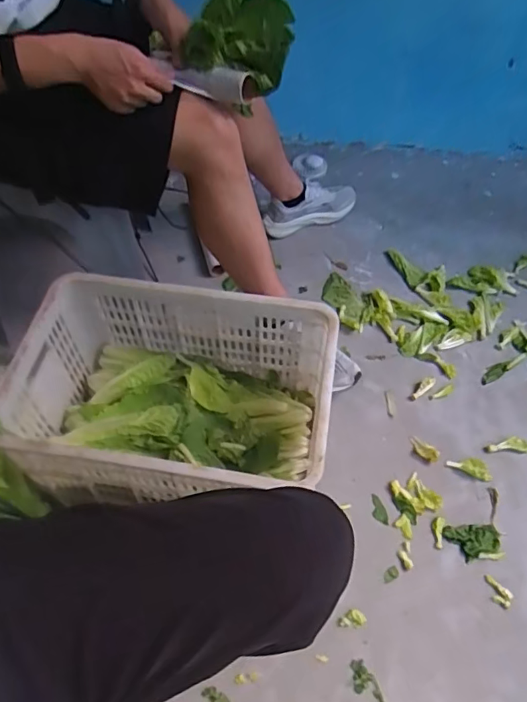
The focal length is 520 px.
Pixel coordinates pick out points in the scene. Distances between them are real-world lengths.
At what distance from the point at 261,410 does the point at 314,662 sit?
458mm

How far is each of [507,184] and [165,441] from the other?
4.243 ft

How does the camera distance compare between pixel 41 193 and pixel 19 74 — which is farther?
pixel 41 193

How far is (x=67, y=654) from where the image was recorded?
0.382m

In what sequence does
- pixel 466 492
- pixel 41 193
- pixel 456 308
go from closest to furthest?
pixel 41 193 < pixel 466 492 < pixel 456 308

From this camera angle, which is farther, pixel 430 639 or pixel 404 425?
pixel 404 425

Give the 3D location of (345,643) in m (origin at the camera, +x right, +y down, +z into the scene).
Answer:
(0.143, 0.510, 0.864)

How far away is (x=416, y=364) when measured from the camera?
121.0cm

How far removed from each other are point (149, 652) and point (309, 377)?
2.490 ft

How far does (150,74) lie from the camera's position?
823mm

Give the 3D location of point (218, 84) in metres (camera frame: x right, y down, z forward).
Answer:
(-0.070, -0.408, 0.840)

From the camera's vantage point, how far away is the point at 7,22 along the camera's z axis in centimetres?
79.4

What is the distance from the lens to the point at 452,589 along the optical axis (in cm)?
92.3

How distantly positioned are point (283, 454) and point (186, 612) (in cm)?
61.3

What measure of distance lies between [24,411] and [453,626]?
85.1 cm

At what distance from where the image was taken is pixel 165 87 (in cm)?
83.9

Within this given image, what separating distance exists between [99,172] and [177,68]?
0.210 meters

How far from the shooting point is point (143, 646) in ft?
1.295

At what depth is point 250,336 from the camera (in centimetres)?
101.9

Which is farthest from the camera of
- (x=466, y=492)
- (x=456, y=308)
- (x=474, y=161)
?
(x=474, y=161)

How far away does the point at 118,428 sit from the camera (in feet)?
3.120

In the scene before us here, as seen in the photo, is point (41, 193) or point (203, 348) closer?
point (41, 193)

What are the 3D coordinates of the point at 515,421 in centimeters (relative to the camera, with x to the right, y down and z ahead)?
(55.7, 15.8, 113.3)
